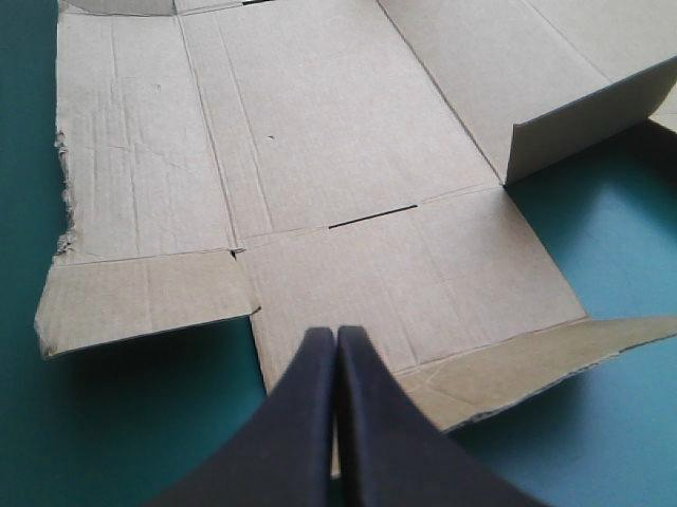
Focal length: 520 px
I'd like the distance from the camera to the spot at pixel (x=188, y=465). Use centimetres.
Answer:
Approx. 24.2 cm.
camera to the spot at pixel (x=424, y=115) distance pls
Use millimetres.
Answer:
Approx. 379 mm.
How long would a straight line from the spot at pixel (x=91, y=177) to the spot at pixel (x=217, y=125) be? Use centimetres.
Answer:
Approx. 9.1 cm.
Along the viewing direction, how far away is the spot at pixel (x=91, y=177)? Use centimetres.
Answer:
Approx. 34.6 cm.
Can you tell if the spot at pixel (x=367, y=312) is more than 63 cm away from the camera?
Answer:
No.
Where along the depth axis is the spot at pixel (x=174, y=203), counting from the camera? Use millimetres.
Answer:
Approx. 333 mm.
